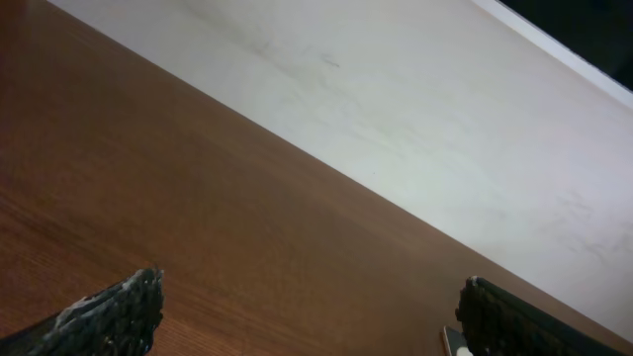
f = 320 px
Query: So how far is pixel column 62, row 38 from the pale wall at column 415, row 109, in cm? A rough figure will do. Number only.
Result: 60
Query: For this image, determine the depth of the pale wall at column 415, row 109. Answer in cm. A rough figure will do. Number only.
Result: 58
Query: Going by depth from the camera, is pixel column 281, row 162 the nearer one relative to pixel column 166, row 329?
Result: Nope
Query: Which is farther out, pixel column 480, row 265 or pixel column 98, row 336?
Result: pixel column 480, row 265
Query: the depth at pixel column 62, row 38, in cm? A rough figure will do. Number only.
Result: 51
